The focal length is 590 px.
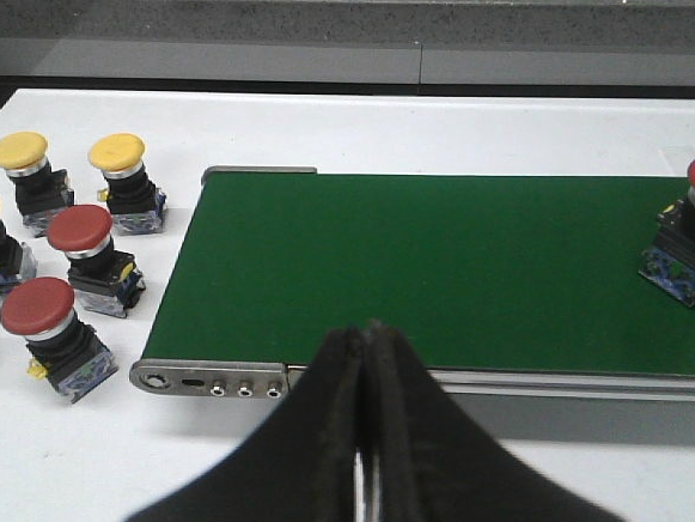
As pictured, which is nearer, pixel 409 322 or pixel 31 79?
pixel 409 322

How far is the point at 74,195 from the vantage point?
49.5cm

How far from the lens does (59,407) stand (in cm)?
36.7

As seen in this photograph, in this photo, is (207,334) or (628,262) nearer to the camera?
(207,334)

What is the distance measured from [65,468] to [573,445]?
287 millimetres

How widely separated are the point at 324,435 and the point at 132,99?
0.581 meters

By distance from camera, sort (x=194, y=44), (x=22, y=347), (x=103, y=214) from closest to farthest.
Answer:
(x=103, y=214)
(x=22, y=347)
(x=194, y=44)

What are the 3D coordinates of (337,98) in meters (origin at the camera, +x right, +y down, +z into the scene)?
(-0.010, -0.162, 0.578)

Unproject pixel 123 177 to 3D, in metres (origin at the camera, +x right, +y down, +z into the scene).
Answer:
(-0.158, -0.059, 0.419)

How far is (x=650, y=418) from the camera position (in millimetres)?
346

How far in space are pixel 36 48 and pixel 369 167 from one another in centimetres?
35.3

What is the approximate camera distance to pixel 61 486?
13.20 inches

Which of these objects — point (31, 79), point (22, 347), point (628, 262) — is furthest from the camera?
point (31, 79)

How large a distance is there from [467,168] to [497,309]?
213 mm

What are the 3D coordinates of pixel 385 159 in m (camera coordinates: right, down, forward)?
(0.034, -0.089, 0.513)

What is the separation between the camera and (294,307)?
325 millimetres

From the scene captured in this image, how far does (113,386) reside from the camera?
37.5 cm

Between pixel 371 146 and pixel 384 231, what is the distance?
0.605 ft

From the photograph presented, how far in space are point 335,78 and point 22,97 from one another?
316 millimetres

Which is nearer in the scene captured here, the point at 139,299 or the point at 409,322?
the point at 409,322

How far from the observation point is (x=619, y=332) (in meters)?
0.305

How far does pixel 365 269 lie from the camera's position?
13.43 inches

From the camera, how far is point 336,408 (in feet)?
0.275
